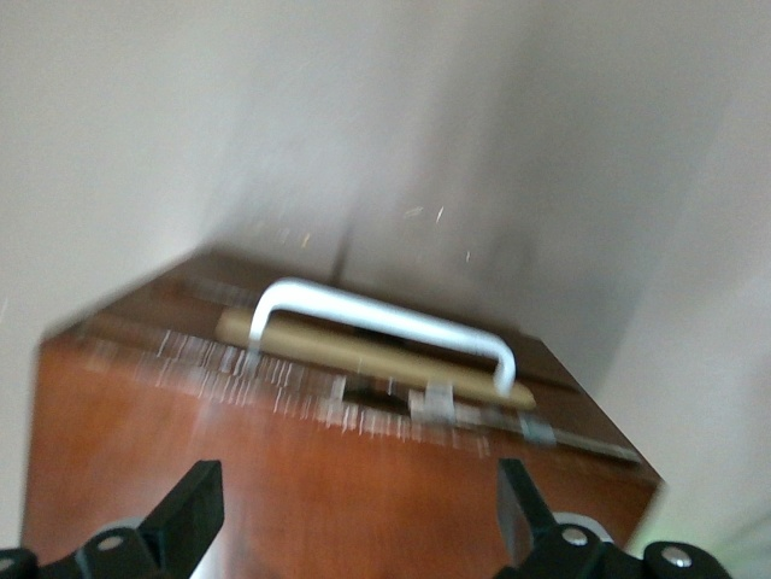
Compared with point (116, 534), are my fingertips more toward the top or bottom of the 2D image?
top

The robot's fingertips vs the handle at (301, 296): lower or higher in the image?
lower

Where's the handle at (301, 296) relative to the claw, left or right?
left

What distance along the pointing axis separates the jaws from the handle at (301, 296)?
11.4 centimetres

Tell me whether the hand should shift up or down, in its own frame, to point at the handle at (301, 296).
up

